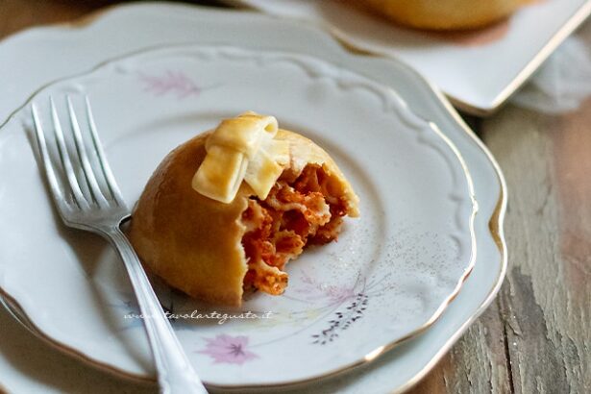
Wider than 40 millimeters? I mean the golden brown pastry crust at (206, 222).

yes

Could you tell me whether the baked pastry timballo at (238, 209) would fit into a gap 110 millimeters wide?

yes

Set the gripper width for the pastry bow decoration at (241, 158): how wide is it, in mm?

37 millimeters

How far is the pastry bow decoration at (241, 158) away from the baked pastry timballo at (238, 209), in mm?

19 millimeters

